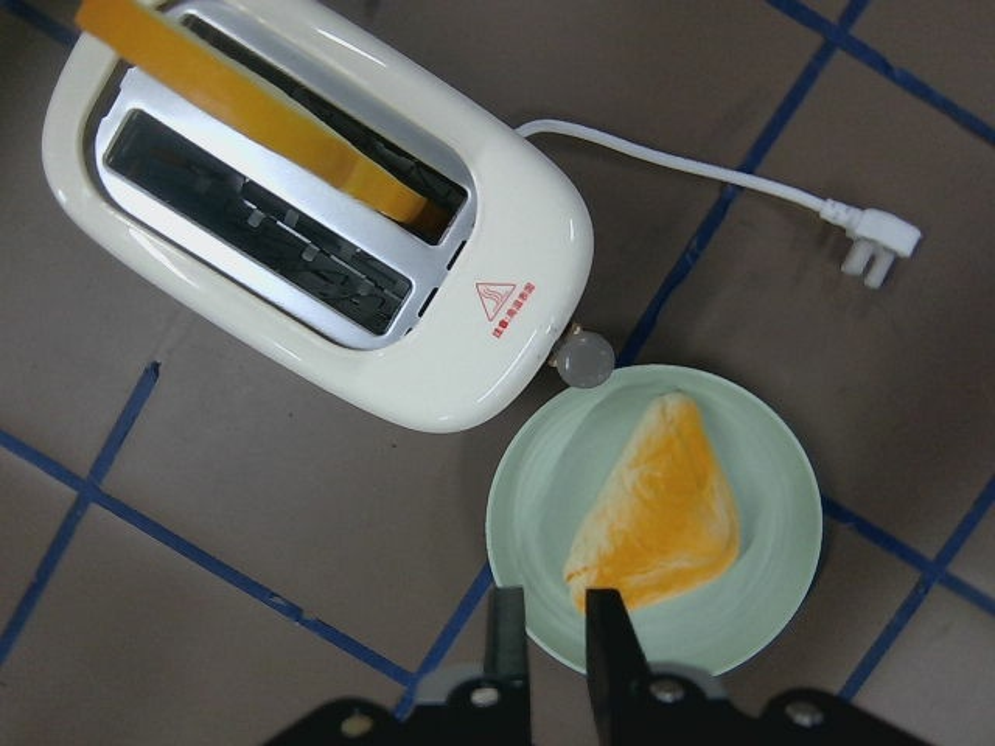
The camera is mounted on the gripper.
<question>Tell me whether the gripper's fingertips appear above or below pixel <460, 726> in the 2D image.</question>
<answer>above</answer>
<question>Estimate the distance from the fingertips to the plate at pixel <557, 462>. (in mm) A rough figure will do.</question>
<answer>287</answer>
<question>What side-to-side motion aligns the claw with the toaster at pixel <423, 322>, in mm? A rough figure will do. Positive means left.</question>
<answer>43</answer>
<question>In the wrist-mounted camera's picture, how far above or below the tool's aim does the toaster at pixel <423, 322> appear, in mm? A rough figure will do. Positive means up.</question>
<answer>67</answer>
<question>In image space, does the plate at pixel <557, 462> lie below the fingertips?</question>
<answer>no</answer>
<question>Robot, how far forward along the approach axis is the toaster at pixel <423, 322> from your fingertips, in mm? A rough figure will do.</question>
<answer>133</answer>
